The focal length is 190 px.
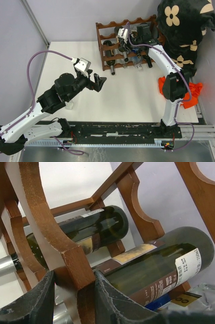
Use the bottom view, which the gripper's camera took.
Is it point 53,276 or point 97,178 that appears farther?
point 97,178

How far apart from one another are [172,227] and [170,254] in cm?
16.1

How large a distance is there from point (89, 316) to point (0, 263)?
0.724 ft

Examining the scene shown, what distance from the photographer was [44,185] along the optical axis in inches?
16.16

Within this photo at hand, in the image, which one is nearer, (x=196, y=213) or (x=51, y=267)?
(x=51, y=267)

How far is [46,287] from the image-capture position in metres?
0.102

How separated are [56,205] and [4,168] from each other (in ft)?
0.844

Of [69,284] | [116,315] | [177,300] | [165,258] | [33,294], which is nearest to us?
[116,315]

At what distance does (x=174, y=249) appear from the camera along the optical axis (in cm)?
27.4

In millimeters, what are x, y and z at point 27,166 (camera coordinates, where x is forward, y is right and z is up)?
(128, -55, 53)

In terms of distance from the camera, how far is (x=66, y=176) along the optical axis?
0.446 m

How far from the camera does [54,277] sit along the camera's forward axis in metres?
0.126

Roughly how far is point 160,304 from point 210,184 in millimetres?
156

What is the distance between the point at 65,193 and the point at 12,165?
0.305 meters

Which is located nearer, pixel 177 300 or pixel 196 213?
pixel 177 300

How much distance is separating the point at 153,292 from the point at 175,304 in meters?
0.055

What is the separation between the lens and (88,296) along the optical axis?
12.6cm

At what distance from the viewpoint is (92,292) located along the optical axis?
0.414ft

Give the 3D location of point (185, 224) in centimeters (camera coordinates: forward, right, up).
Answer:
(39.4, 14.5, 3.4)

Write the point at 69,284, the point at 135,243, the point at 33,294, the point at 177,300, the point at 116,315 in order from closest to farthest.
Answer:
the point at 116,315
the point at 33,294
the point at 69,284
the point at 177,300
the point at 135,243

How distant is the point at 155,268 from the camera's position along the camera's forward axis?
0.247 metres

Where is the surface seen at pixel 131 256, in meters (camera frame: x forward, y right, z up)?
(0.250, 0.029, -0.018)

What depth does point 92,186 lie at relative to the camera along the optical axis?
1.563ft
